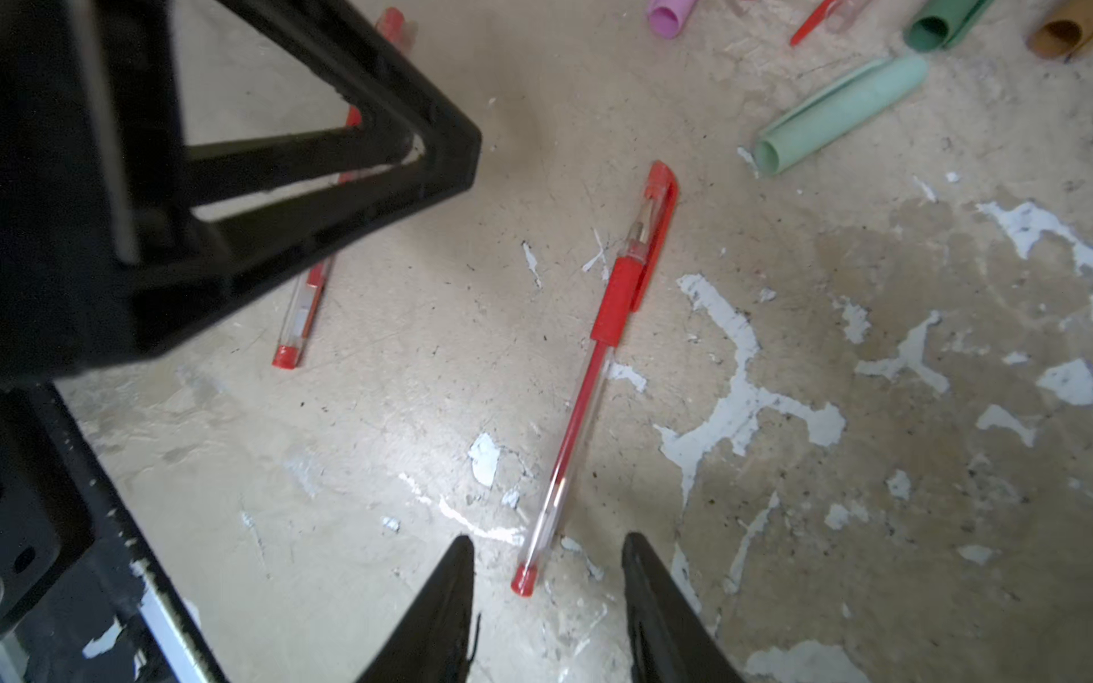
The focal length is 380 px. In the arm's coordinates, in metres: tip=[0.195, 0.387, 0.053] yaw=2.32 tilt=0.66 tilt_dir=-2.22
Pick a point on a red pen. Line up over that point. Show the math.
Red pen: at (639, 254)
Going straight down, the gripper lands at: (561, 517)
Error right in the picture ≈ 0.029 m
Error up in the picture ≈ 0.087 m
Picture right, in the arm's axes = (cos(yaw), sin(yaw)) = (cos(2.32), sin(2.32)) = (-0.681, 0.732)
Picture up, in the arm's axes = (-sin(yaw), cos(yaw)) = (-0.732, -0.681)
Move = error right * picture right + error up * picture up = 0.029 * (-0.681, 0.732) + 0.087 * (-0.732, -0.681) = (-0.083, -0.038) m
Goal = tip + move = (0.195, 0.387) + (-0.083, -0.038) = (0.112, 0.349) m
Distance to move = sqrt((-0.083)^2 + (-0.038)^2) = 0.091 m
Lined up before moving (within 0.02 m)? 0.091 >= 0.02, so no
